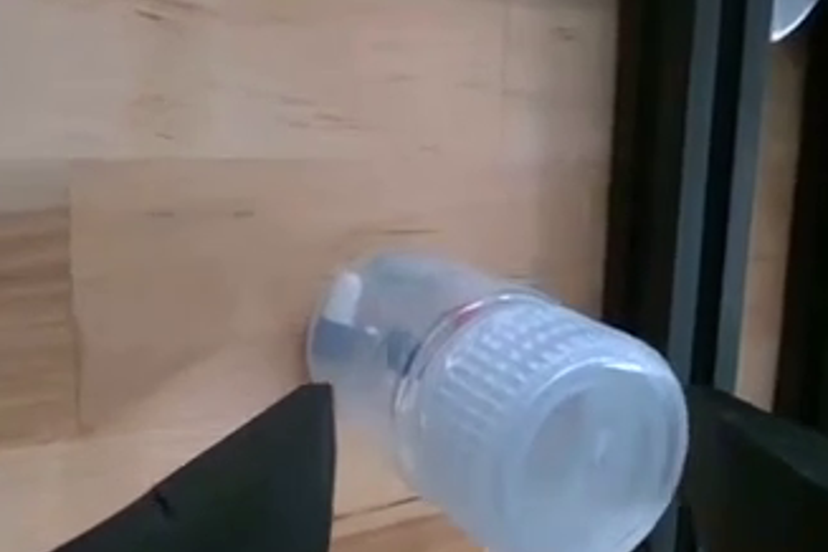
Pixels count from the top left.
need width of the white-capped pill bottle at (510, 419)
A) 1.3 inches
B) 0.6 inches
A
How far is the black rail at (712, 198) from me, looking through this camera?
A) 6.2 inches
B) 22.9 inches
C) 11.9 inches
A
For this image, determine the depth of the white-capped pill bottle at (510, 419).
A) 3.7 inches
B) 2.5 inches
A
